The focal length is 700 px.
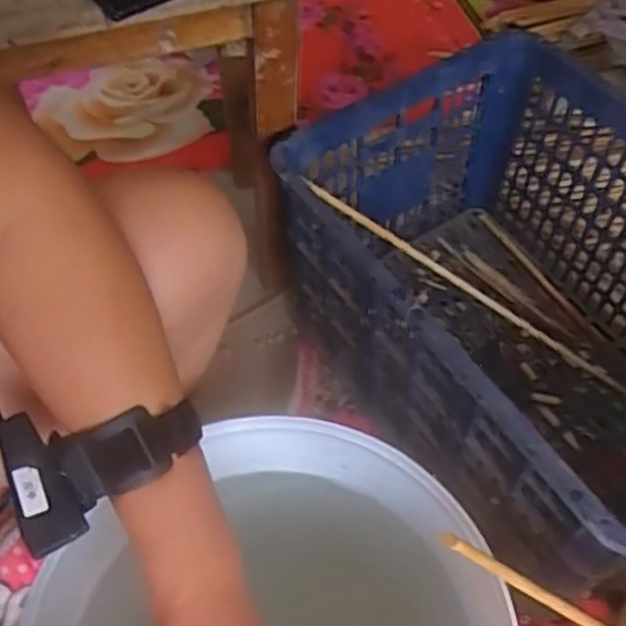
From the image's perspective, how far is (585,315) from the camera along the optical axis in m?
0.907

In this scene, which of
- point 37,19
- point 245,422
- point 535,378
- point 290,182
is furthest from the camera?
point 535,378

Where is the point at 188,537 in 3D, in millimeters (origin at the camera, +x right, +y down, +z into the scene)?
(-63, 115, 352)

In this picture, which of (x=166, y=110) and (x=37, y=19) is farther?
(x=166, y=110)

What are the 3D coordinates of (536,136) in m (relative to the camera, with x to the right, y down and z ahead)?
(0.271, -0.212, 0.872)

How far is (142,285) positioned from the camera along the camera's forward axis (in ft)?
1.216

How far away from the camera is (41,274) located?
1.044ft

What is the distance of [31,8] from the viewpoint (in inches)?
22.15

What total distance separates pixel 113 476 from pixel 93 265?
10.3cm

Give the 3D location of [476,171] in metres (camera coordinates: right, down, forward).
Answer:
(0.219, -0.189, 0.958)

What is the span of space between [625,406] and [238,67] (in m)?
0.626

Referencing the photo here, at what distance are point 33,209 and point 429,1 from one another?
1.187m

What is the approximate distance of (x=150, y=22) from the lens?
23.20 inches

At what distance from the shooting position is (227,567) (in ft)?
1.151

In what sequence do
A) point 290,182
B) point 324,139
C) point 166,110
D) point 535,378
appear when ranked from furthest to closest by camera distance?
point 166,110
point 535,378
point 324,139
point 290,182

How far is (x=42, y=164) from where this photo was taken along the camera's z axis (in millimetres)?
315

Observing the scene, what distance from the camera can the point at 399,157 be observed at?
832 millimetres

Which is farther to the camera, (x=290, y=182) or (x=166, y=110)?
(x=166, y=110)

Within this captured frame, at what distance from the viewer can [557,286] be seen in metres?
0.941

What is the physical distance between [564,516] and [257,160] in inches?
23.59

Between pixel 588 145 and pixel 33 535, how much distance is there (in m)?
0.715

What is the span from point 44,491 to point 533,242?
0.776m

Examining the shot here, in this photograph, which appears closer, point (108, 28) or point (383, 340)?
point (108, 28)
